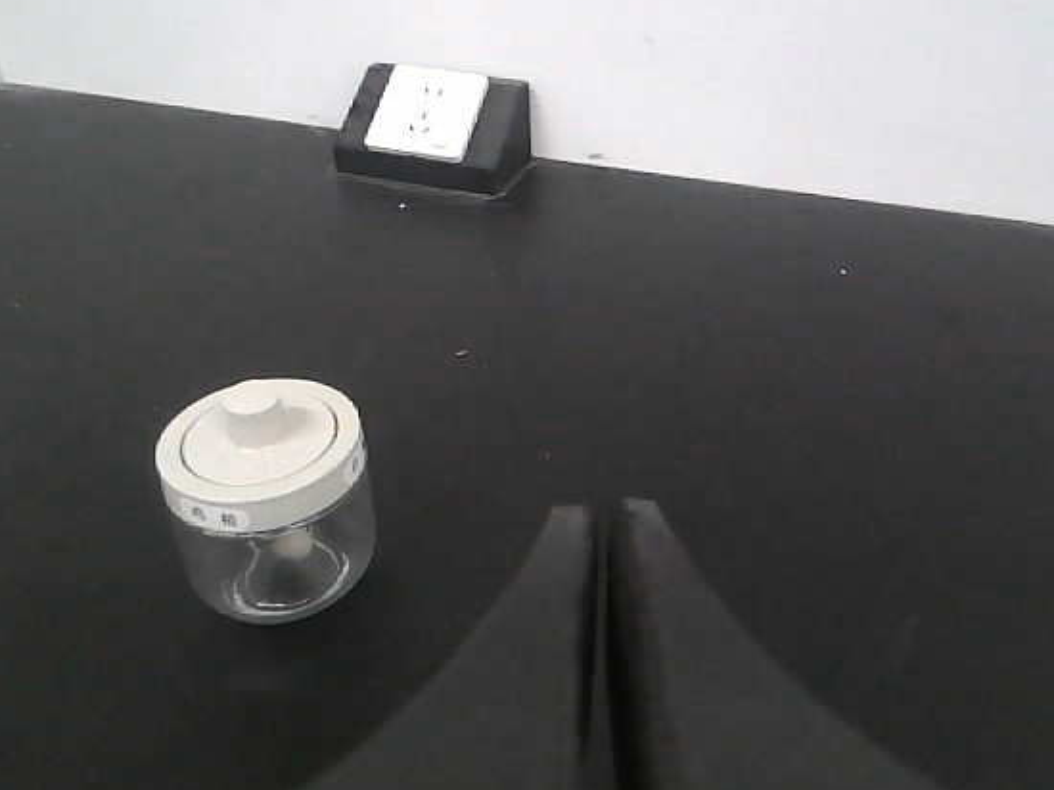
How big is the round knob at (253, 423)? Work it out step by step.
True size ≈ 2.6 cm
Opposite edges: (253, 382), (253, 447)
Apparent size = 447 - 382 = 65 px
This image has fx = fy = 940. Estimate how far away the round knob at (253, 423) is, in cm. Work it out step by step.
Distance from the camera = focal length · true size / apparent size = 940 · 2.6 / 65 = 37.6 cm
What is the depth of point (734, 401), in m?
0.547
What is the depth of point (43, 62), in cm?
93.7
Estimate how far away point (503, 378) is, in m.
0.560
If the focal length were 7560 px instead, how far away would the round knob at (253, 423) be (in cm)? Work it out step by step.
Distance from the camera = focal length · true size / apparent size = 7560 · 2.6 / 65 = 302.4 cm
